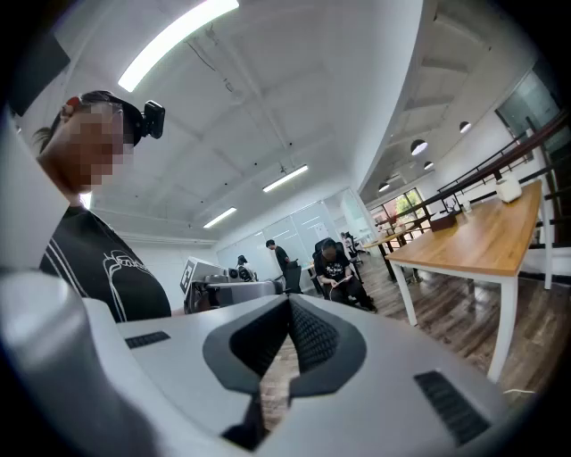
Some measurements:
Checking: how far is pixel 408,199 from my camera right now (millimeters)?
Somewhere near 5205 millimeters.
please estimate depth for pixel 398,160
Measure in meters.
That's 4.510 meters.
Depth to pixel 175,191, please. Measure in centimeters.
319.4 centimeters from the camera.
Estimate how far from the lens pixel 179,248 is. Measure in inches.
Around 155.1 inches.
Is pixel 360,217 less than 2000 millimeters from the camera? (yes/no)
no
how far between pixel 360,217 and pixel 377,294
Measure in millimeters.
Approximately 2796 millimeters.
